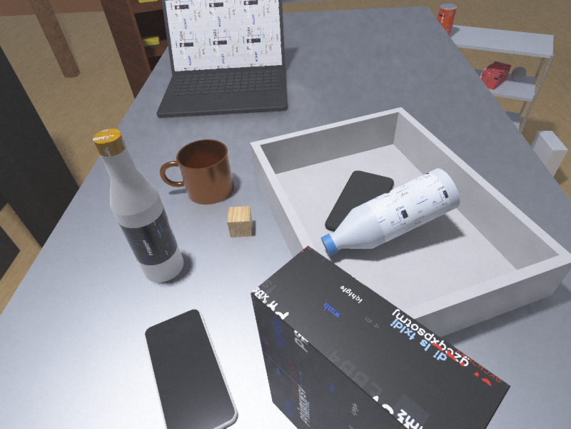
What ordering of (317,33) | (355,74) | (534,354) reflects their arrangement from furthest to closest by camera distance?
(317,33) > (355,74) > (534,354)

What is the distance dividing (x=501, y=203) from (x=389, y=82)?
1.763 feet

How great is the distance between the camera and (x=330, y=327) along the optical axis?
0.865 feet

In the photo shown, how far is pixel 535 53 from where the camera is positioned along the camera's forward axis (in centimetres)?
147.7

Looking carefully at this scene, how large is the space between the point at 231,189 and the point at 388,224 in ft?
0.97

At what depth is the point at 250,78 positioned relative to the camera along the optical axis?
1.00 metres

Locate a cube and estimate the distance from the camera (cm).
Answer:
(240, 222), 60.1 cm

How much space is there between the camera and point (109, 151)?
42.5cm

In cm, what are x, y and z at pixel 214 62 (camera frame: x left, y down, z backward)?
(18.9, -40.4, -103.3)

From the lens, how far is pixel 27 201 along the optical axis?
1.47 m

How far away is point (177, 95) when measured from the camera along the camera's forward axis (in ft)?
3.14

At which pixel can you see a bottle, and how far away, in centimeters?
(395, 212), 53.6 centimeters

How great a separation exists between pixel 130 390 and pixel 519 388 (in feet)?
1.47

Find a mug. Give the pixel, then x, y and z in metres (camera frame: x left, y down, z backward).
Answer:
(205, 179), at (0.134, -0.058, -0.645)

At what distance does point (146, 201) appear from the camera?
476 millimetres

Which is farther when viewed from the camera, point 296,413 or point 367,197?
point 367,197

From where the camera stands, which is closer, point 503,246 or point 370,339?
point 370,339

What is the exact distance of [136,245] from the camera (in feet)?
1.68

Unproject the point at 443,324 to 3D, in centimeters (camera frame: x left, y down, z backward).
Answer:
(-18.7, 13.0, -46.0)

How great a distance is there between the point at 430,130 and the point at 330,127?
0.25 metres
